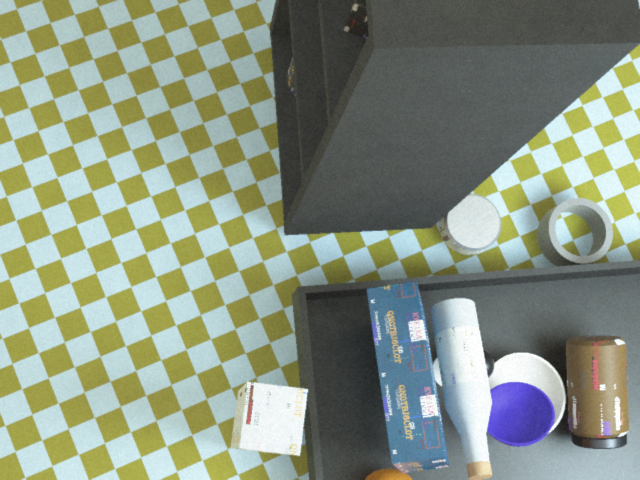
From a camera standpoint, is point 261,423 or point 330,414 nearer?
point 261,423

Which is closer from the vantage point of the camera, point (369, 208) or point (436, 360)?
point (369, 208)

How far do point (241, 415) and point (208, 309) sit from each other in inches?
8.99

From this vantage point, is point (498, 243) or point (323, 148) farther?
point (498, 243)

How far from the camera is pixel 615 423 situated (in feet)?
4.369

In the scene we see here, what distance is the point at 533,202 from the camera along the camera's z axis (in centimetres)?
147.1

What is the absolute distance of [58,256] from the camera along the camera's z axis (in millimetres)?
1361

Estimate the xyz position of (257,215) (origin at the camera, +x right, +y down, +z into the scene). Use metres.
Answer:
(-0.089, -0.035, 1.410)

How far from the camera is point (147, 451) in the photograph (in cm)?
132.4

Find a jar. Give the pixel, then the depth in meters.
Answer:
[597, 391], 1.331 meters

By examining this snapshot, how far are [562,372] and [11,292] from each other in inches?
30.64

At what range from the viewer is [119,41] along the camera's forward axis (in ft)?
4.709

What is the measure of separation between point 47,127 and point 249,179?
0.959ft

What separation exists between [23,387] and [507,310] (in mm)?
680

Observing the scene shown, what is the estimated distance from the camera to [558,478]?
4.557 feet

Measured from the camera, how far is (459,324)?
130.1 cm

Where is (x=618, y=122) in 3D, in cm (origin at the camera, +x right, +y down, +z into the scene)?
(45.6, -18.0, 151.6)

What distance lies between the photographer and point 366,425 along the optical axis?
1.368m
